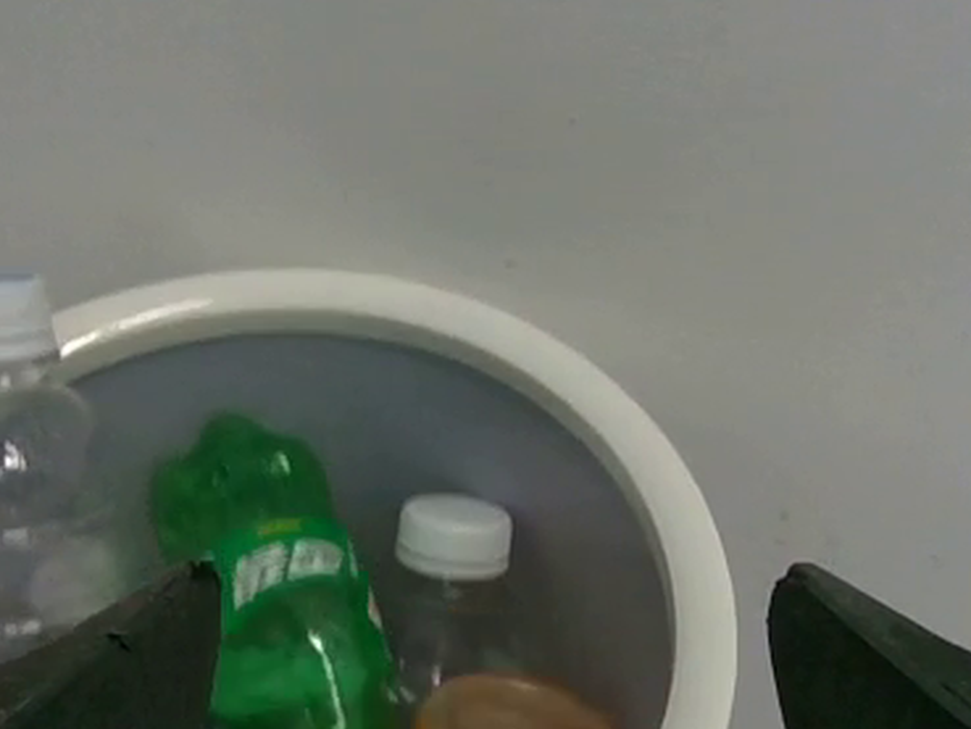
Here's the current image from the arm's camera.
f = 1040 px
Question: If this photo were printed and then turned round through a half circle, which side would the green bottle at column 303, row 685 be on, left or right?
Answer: right

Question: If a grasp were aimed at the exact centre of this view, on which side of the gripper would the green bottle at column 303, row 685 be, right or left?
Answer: left

